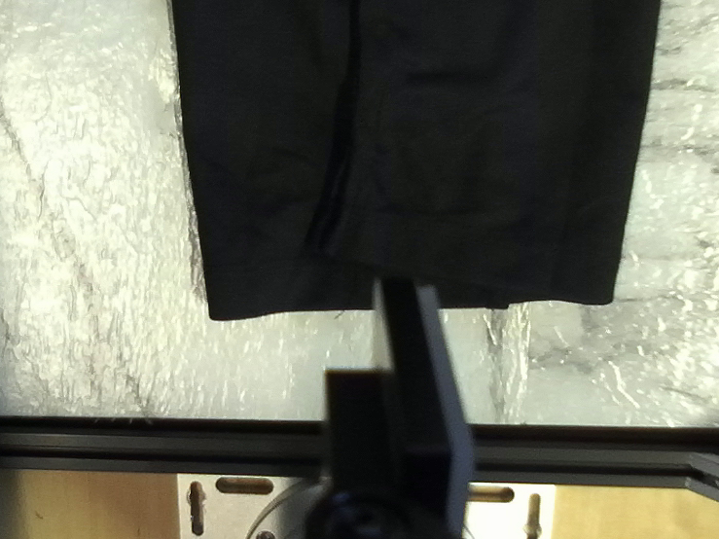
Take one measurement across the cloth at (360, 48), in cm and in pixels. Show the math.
Actual span ≈ 19.9 cm
Edge pixels: (176, 48), (651, 48)
Span in pixels = 651 - 176 = 475 px
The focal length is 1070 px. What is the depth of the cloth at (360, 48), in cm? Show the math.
Depth = focal length × actual span / span in pixels = 1070 × 19.9 / 475 = 44.8 cm
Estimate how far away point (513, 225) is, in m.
0.47
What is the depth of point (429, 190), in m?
0.47
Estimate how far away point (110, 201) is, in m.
0.49
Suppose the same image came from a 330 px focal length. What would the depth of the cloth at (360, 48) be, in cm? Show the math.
Depth = focal length × actual span / span in pixels = 330 × 19.9 / 475 = 13.8 cm
